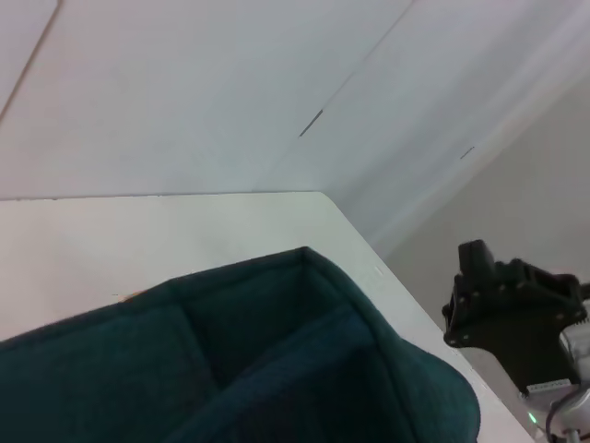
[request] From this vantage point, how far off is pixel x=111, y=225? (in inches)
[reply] around 20.9 inches
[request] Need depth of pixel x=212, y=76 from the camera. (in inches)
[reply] around 19.6 inches
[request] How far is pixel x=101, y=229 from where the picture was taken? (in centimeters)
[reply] around 51.9 centimeters
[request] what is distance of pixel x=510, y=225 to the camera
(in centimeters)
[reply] around 161.3 centimeters
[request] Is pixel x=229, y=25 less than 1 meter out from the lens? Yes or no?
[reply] yes
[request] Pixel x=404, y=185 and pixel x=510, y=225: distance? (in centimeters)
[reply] around 53.9 centimeters
